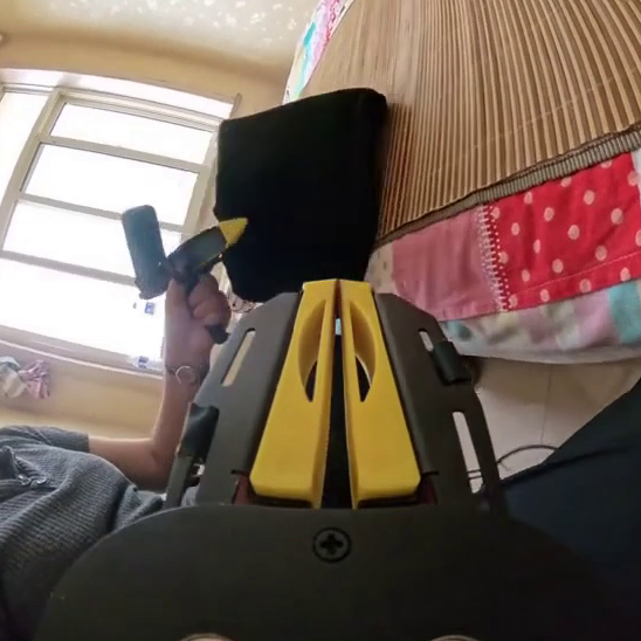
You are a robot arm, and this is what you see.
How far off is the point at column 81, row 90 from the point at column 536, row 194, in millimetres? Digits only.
2961
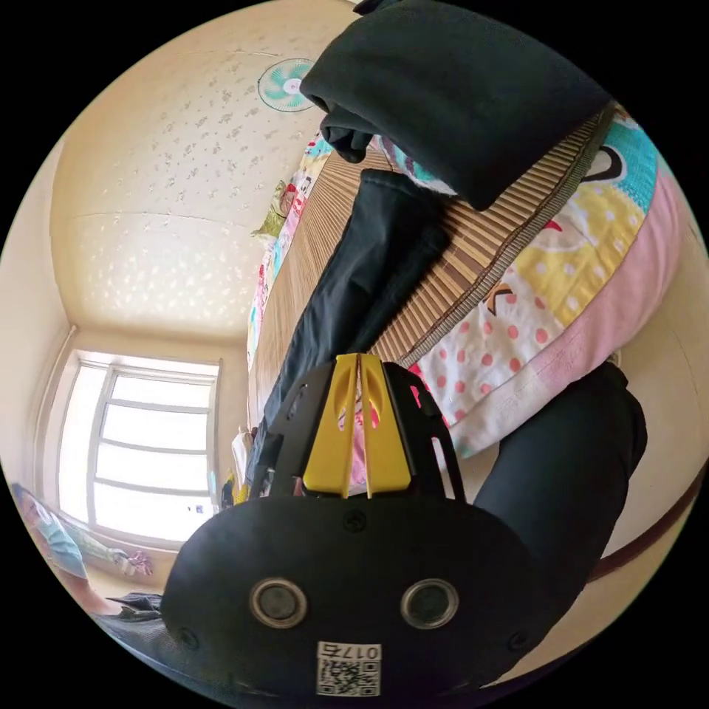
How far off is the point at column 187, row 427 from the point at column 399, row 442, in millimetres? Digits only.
2435
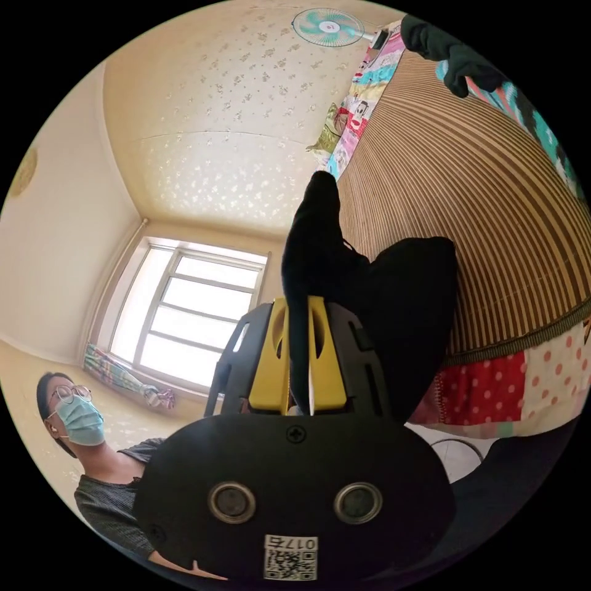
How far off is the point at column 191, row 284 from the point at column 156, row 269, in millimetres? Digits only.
726
